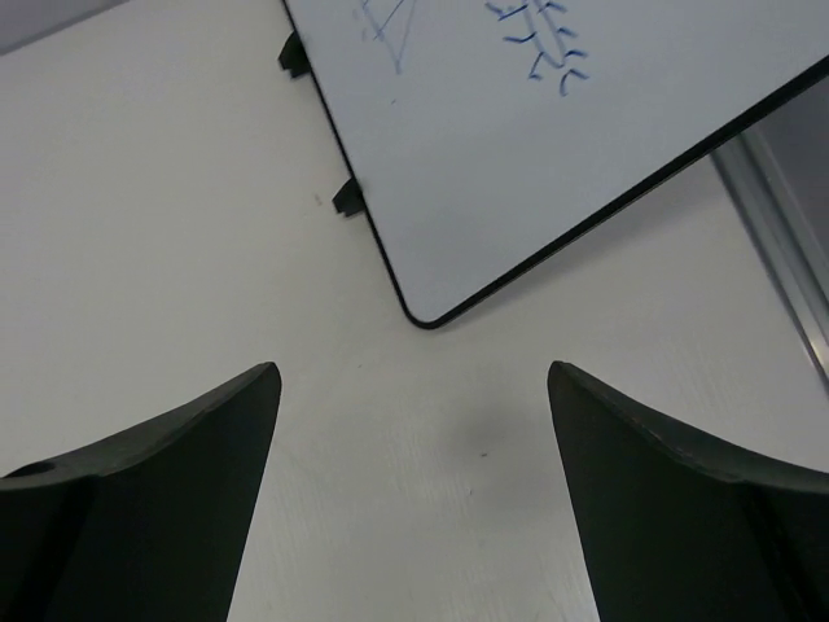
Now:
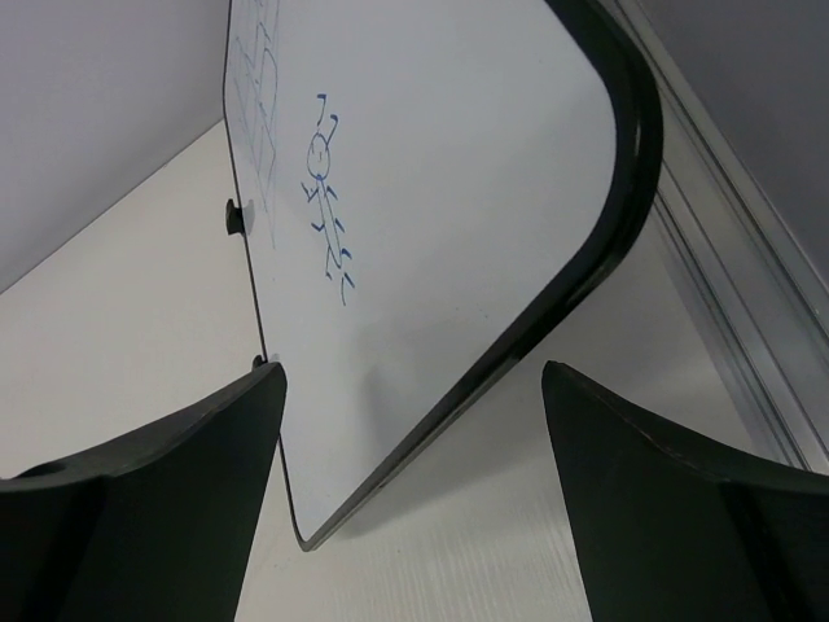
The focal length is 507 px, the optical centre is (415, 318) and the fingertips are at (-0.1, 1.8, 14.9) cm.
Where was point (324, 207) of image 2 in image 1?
[536, 21]
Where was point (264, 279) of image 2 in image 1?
[369, 106]
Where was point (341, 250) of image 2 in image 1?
[566, 53]
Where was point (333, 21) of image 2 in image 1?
out of view
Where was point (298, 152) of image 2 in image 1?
out of view
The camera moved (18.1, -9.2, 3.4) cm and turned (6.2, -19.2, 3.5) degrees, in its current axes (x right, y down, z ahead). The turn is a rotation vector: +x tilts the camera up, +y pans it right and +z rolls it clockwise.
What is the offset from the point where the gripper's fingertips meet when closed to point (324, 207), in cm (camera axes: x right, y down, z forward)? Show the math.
Match in image 1: (536, 21)
Lens distortion: small
Without the rotation = (536, 21) rotated by (-6.2, 19.2, -3.5) degrees = (705, 43)
Shift in x = 705 - 324 = 381 px
Pixels from centre = 705 - 415 = 290 px
Depth = (focal length × move right - pixels from centre × move ahead) / shift = (507 × 18.1 - 290 × 3.4) / 381 = (9176.7 - 986) / 381 = 8190.7 / 381 = 21.5 cm
Right of the camera = (x - centre x) × depth / focal length = (324 - 415) × 21.5 / 507 = -3.9 cm
Down from the camera = (y - centre y) × depth / focal length = (207 - 318) × 21.5 / 507 = -4.7 cm
Offset = (right, down, depth) - fingertips = (-3.9, -4.7, 21.5) - (-0.1, 1.8, 14.9) = (-3.8, -6.5, 6.6) cm
Is that point where the fingertips would close? no
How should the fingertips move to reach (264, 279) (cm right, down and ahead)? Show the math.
Match in image 1: (369, 106)
Lens distortion: small
Without the rotation = (369, 106) rotated by (-6.2, 19.2, -3.5) degrees = (529, 162)
Shift in x = 529 - 264 = 265 px
Pixels from centre = 529 - 415 = 114 px
Depth = (focal length × move right - pixels from centre × move ahead) / shift = (507 × 18.1 - 114 × 3.4) / 265 = (9176.7 - 387.6) / 265 = 8789.1 / 265 = 33.2 cm
Right of the camera = (x - centre x) × depth / focal length = (264 - 415) × 33.2 / 507 = -9.9 cm
Down from the camera = (y - centre y) × depth / focal length = (279 - 318) × 33.2 / 507 = -2.6 cm
Offset = (right, down, depth) - fingertips = (-9.9, -2.6, 33.2) - (-0.1, 1.8, 14.9) = (-9.8, -4.4, 18.3) cm
Is that point where the fingertips would close? no
